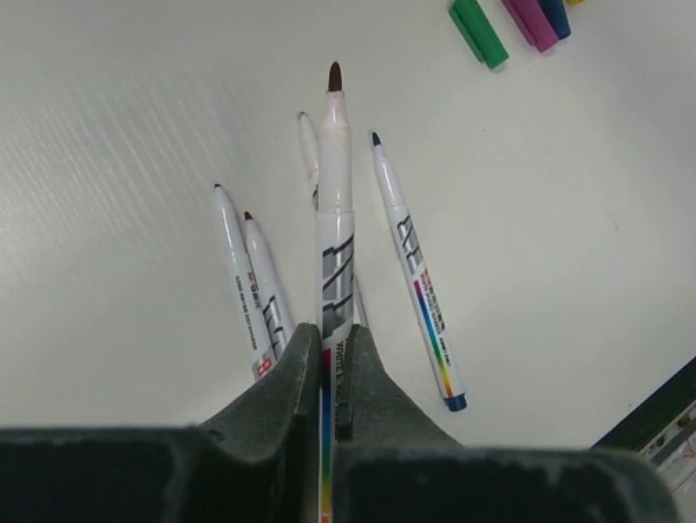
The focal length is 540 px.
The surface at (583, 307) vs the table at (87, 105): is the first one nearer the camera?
No

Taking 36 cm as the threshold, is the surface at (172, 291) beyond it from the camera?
No

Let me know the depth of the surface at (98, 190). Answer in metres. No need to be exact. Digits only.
0.21

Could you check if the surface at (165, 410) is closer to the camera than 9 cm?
No

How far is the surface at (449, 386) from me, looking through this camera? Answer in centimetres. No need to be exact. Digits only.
25

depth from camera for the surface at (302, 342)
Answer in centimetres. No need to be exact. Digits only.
12

